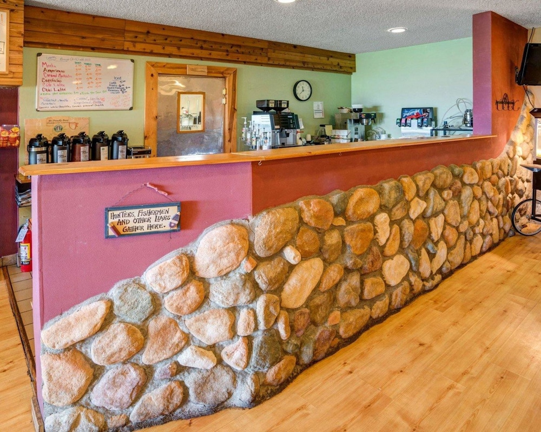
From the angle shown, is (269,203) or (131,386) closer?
(131,386)

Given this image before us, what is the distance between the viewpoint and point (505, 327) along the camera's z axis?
2551 mm

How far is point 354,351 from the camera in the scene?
7.57ft

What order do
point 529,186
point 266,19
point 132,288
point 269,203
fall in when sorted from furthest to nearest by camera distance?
point 529,186 → point 266,19 → point 269,203 → point 132,288

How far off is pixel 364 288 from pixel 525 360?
92cm

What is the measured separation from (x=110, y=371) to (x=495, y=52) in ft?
13.3

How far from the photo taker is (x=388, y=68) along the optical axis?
566cm

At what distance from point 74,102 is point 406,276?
128 inches

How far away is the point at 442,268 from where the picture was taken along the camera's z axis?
324 centimetres

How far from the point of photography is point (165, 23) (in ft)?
13.3

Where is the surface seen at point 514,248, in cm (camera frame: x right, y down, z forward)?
(239, 32, 399)

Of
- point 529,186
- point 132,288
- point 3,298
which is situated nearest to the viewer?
point 132,288

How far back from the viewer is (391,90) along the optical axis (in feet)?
18.7

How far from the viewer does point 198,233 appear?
5.86 ft

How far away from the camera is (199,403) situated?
5.90 feet

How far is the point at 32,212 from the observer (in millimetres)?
1521

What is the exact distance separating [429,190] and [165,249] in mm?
2078

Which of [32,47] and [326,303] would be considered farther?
[32,47]

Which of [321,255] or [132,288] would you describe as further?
[321,255]

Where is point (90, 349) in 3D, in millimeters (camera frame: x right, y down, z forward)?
(-702, 521, 1581)

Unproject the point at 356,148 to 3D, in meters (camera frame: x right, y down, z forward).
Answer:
(0.49, -0.38, 2.31)

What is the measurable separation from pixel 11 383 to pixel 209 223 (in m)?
1.32

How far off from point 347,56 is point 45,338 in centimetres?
559
